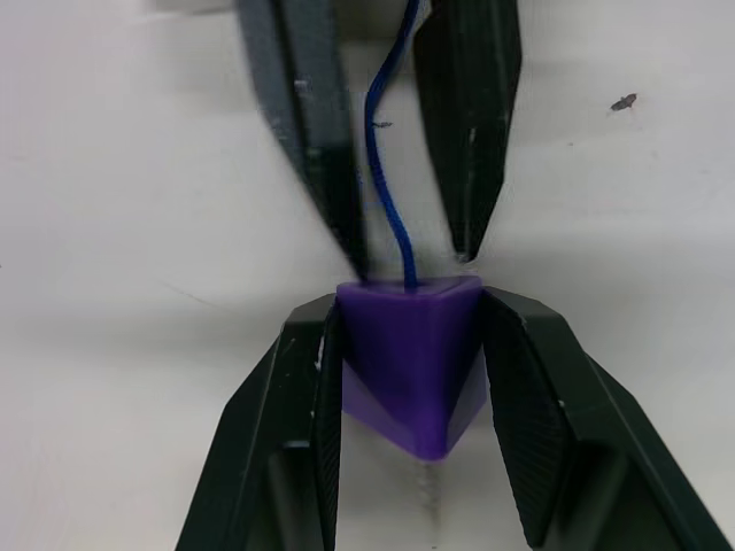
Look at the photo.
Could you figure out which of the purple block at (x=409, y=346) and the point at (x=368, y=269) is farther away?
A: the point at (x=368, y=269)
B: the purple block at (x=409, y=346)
A
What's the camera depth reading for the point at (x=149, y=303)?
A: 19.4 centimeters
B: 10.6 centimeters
B
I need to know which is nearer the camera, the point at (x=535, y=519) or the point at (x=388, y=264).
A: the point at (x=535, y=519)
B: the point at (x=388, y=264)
A
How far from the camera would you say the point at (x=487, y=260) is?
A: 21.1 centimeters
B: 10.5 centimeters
B
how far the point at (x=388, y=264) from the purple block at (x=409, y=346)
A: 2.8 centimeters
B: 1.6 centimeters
A
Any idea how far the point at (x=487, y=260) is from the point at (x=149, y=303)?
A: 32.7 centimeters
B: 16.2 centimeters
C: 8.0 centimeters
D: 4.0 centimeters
C
